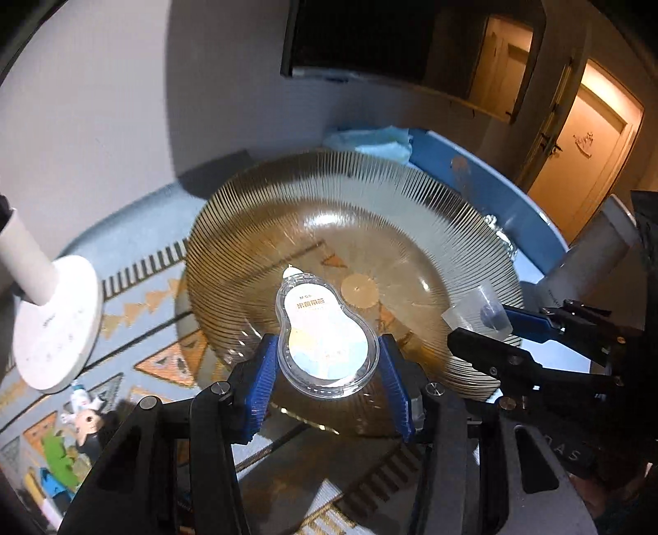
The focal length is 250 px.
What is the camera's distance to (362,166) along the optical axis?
0.266 m

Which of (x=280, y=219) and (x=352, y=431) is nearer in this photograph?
(x=352, y=431)

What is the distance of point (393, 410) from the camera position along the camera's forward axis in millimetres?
80

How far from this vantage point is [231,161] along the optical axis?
0.965 feet

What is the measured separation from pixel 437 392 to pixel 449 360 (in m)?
0.145

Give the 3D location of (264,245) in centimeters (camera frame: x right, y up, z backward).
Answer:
(-5.7, 2.7, -22.9)

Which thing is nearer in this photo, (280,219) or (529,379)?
(529,379)

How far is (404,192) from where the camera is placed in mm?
274

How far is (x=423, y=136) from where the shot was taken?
40.2 cm

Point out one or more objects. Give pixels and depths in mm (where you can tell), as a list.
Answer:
- clear pear-shaped case [324, 341]
- large ribbed amber glass bowl [415, 214]
- cup [477, 315]: 132 mm

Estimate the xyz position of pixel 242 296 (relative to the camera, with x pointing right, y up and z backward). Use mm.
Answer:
(-63, -16, -184)

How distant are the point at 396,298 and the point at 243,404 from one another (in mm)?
191

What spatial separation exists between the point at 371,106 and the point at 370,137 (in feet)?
0.316

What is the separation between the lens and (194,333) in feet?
0.599

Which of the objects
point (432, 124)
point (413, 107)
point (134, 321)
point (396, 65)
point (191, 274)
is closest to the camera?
point (191, 274)

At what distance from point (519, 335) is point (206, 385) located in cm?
22.0

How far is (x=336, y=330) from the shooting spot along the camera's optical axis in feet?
0.381

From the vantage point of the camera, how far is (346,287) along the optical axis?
232 mm
